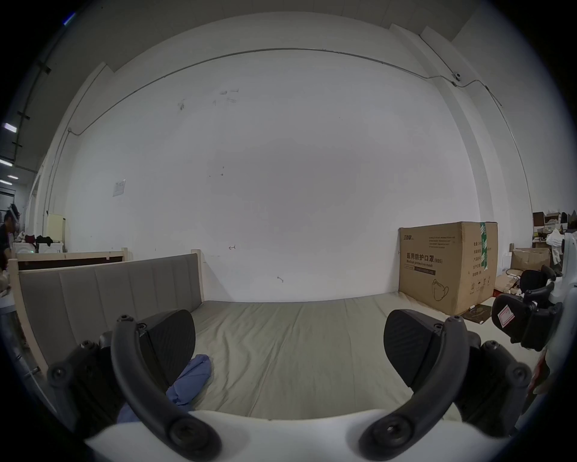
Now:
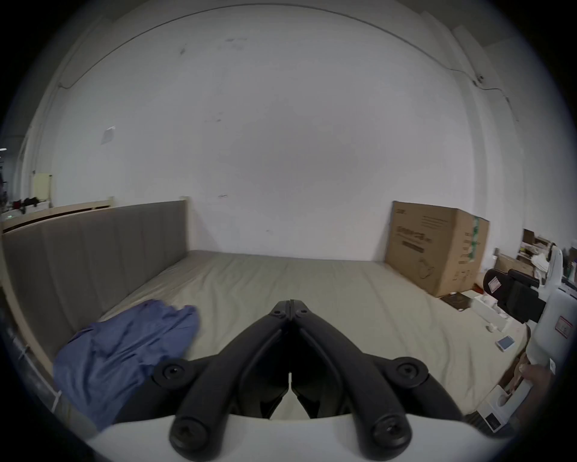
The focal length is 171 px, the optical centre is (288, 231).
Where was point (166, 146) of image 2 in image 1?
[174, 201]
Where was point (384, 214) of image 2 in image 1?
[392, 243]
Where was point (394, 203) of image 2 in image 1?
[400, 230]
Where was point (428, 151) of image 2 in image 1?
[424, 169]
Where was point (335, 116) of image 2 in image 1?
[327, 156]
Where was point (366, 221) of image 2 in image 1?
[374, 254]
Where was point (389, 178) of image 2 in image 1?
[390, 206]
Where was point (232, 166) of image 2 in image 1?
[237, 218]
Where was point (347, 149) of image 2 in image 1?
[345, 186]
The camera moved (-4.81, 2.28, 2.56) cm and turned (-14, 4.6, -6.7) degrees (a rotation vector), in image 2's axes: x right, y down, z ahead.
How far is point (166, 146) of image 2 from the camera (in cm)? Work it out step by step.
Match in image 1: (174, 201)
Lens distortion: too large to triangulate
Estimated depth: about 96.4 cm
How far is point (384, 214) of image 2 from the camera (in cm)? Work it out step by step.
Match in image 1: (392, 243)
Lens distortion: too large to triangulate
Estimated depth: about 120.0 cm
